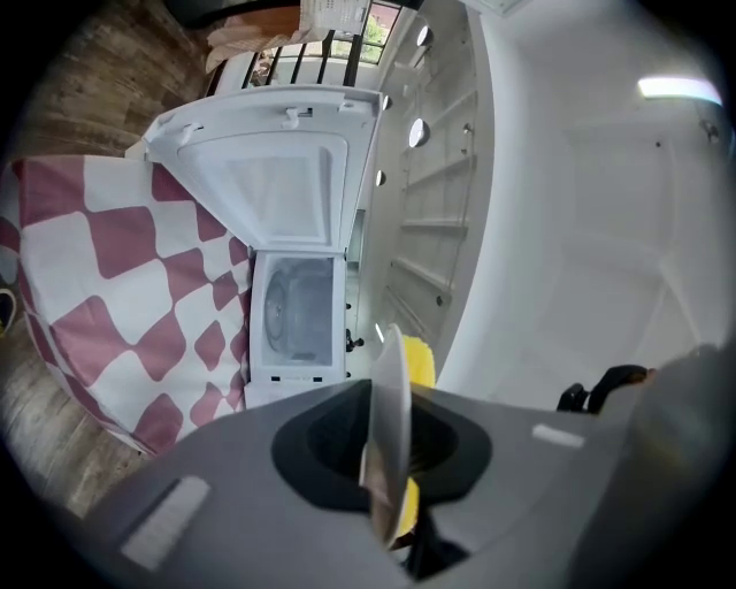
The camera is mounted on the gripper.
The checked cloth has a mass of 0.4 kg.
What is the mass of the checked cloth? 0.4 kg
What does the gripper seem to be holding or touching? There is a thin, pale, flat piece seen edge-on between its yellow parts.
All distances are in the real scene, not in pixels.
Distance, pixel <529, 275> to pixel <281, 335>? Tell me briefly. Estimated: 235.6 cm.
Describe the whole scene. A wide, round camera view shows a white box-shaped appliance with its lid open, next to a surface covered by a checked cloth. There is a wood-look floor on one side and pale walls on the other. The grey body of the gripper fills the bottom of the view.
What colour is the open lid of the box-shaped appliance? The open lid is white.
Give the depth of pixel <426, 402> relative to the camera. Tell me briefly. Close to 7.2 cm.
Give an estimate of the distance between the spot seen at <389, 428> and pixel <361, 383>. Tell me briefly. Just about 3.1 cm.
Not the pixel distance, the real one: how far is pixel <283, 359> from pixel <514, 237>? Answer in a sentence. My estimate is 196.1 cm.
